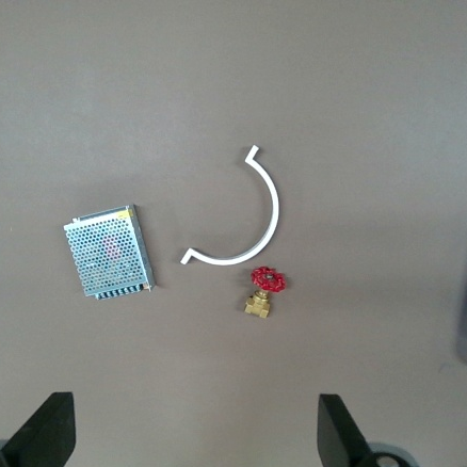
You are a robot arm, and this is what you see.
[INFO] the white curved clip located at [191, 253] depth from viewpoint (inches): 23.7
[INFO] the white curved clip located at [191, 253] side relative to gripper (left/right): left
